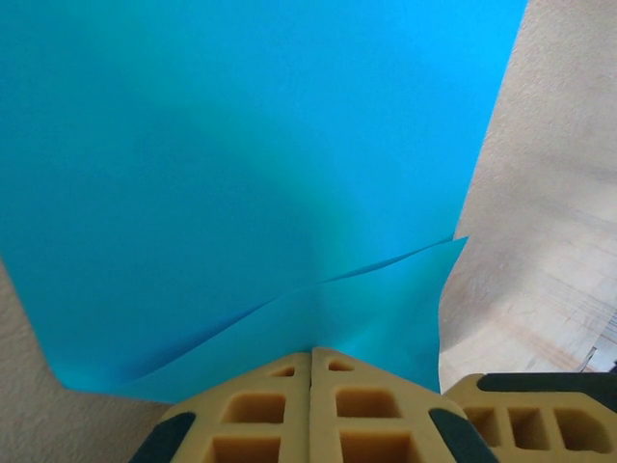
At what distance from the camera does pixel (x=584, y=109) appear? Reply in plain English.

Estimated at 13.1 cm.

How far apart are pixel (x=254, y=181) and pixel (x=461, y=360) in real space, point to point? Reply in plain English.

Approximately 15.4 cm.

Could you estimate how far pixel (x=434, y=272) is from the camera? Reply in plain English.

It's 11.3 cm away.

How far apart are pixel (x=568, y=312) and pixel (x=421, y=447) in real space, point to point? Reply in plain English.

~30.2 cm

Find the distance between pixel (x=254, y=181) and the camera. Reply in plain English.

6.1 cm or so.

